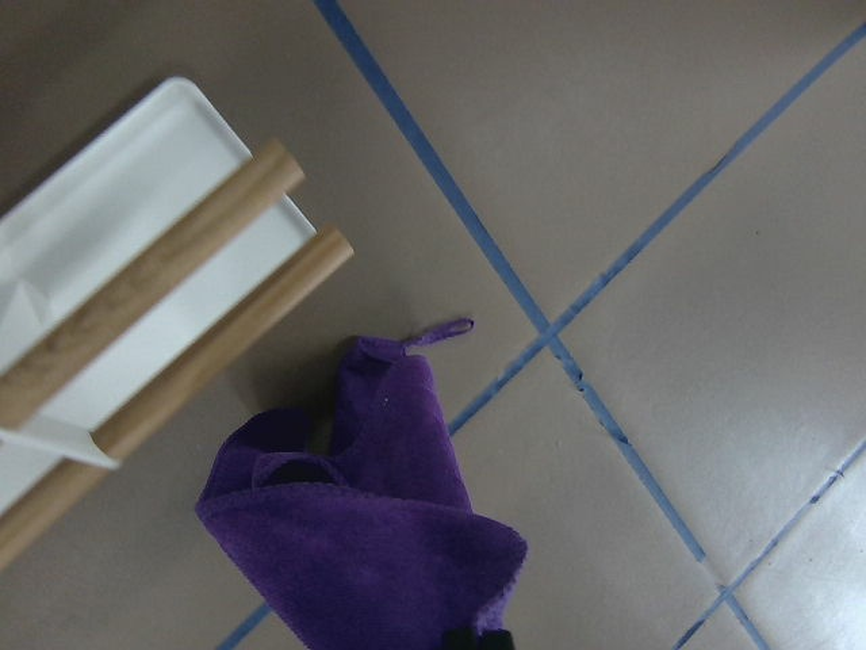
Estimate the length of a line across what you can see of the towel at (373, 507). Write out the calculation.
True size: about 9.9 cm
Edge pixels: (220, 545), (464, 486)
Size in pixels = sqrt((464 - 220)^2 + (545 - 486)^2) = 251 px
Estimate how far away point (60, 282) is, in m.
0.304
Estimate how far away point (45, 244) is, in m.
0.296
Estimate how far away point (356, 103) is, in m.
0.336
